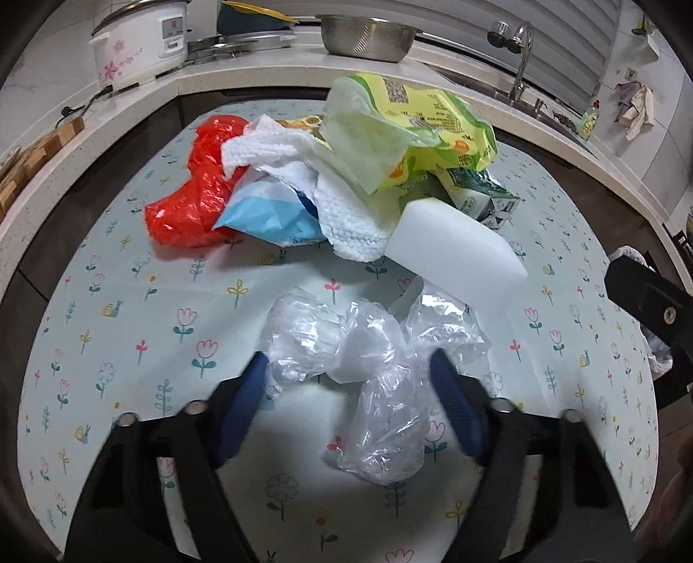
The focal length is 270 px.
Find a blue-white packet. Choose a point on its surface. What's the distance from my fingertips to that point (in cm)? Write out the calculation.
Where the fingertips would meet: at (347, 350), depth ≈ 13.1 cm
Blue-white packet: at (268, 212), depth ≈ 14.9 cm
Forward = object depth − fingertip depth = 14.9 − 13.1 = 1.8 cm
Right of the fingertips ≈ -4.7 cm
Down from the fingertips ≈ -7.5 cm
Total distance = √(forward² + right² + down²) = √(1.8² + (-4.7)² + (-7.5)²) = 9.0 cm
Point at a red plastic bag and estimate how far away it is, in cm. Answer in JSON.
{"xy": [195, 186], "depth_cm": 15.7}
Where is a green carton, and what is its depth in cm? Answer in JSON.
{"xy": [480, 194], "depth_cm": 19.6}
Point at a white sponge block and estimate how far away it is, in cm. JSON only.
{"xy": [455, 256], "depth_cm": 11.9}
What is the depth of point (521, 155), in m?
0.406
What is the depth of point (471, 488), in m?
0.104
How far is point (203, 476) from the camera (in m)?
0.044
